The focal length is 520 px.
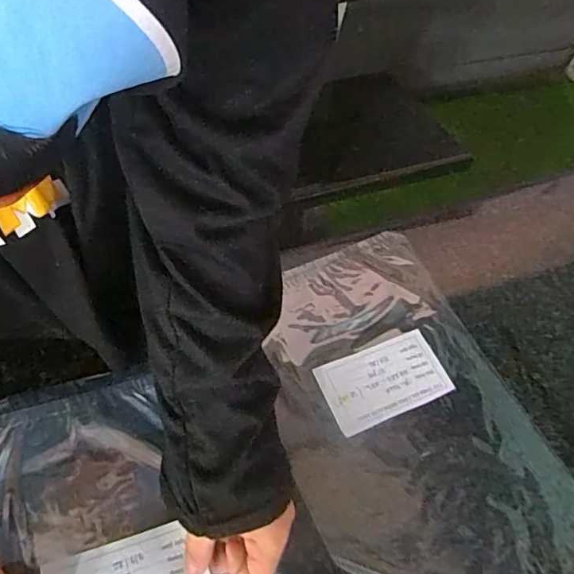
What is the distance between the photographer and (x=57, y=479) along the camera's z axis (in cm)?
36.8

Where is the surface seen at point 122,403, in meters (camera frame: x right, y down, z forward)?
(-0.129, 0.089, 0.399)

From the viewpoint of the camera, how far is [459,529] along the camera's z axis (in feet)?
1.342

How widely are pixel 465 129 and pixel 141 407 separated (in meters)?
1.333

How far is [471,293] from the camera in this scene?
1.688 feet

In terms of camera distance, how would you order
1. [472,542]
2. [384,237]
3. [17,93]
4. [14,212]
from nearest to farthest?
[17,93], [14,212], [472,542], [384,237]

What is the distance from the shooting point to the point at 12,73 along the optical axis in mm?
109

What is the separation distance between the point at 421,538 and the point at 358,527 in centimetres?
4.5

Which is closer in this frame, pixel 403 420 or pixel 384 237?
pixel 403 420

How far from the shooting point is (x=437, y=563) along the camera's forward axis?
39.5cm

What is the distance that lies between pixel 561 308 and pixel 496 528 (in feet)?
0.711

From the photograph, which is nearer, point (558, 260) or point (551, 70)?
point (558, 260)

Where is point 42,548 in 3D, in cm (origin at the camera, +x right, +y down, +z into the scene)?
(-16.5, 17.4, 34.5)

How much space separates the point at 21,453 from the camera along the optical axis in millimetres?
370

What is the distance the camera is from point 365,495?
0.409 meters

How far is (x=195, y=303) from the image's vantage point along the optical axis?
288 mm

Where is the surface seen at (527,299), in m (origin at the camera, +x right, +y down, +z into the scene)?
(0.220, 0.009, 0.525)

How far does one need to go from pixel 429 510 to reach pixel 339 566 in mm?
80

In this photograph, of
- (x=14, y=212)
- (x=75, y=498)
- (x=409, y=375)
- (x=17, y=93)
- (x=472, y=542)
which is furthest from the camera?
(x=409, y=375)

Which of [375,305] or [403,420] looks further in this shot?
[375,305]

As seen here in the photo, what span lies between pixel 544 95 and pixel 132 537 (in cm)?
174.2

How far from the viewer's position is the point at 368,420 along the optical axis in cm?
43.6

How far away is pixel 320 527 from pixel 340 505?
0.074 feet
